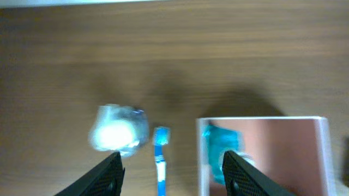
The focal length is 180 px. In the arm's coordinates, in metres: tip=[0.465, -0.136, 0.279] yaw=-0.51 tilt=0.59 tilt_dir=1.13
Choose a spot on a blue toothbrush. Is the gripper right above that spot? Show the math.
Blue toothbrush: pixel (161, 158)
Spot straight below the gripper: (180, 131)
Offset right in the picture ≈ -0.041 m
Offset up in the picture ≈ -0.056 m
Picture right, in the arm's axes = (cos(yaw), sin(yaw)) = (cos(-0.51), sin(-0.51)) = (0.873, -0.488)
Picture up, in the arm's axes = (-sin(yaw), cos(yaw)) = (0.488, 0.873)
Move = offset right · picture right + offset up · picture up = -0.041 · (0.873, -0.488) + (-0.056) · (0.488, 0.873) = (-0.063, -0.029) m
Goal = tip + move = (0.465, -0.136) + (-0.063, -0.029) = (0.402, -0.165) m
Distance to move = √((-0.063)² + (-0.029)²) = 0.069 m
Lined up (within 0.02 m)? 0.069 ≥ 0.02, so no
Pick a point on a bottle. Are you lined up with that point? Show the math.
Bottle: pixel (114, 130)
Spot straight below the gripper: (180, 131)
Offset right in the picture ≈ -0.089 m
Offset up in the picture ≈ 0.008 m
Picture right, in the arm's axes = (cos(yaw), sin(yaw)) = (cos(-0.51), sin(-0.51)) = (0.873, -0.488)
Picture up, in the arm's axes = (-sin(yaw), cos(yaw)) = (0.488, 0.873)
Move = offset right · picture right + offset up · picture up = -0.089 · (0.873, -0.488) + 0.008 · (0.488, 0.873) = (-0.074, 0.050) m
Goal = tip + move = (0.465, -0.136) + (-0.074, 0.050) = (0.391, -0.086) m
Distance to move = √((-0.074)² + 0.050²) = 0.089 m
Lined up (within 0.02 m)? 0.089 ≥ 0.02, so no
